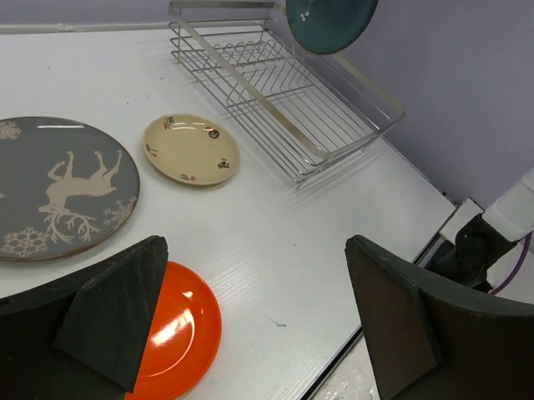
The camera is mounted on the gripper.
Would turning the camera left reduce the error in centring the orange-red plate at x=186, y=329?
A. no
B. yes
B. yes
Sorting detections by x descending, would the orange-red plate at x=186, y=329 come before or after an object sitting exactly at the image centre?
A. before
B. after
B. after
